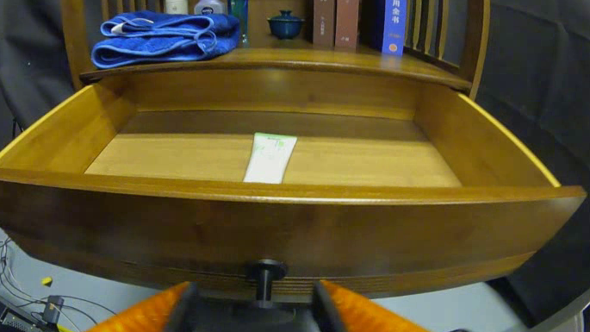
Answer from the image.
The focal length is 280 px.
the drawer at pixel (270,233) distance from the flat white packet at pixel (270,157)	21.7 cm
d(pixel (67,159), pixel (118,115))	14.0 cm
front-most of pixel (326,79), the drawer at pixel (270,233)	The drawer at pixel (270,233)
the flat white packet at pixel (270,157) depth from viewpoint	33.8 cm
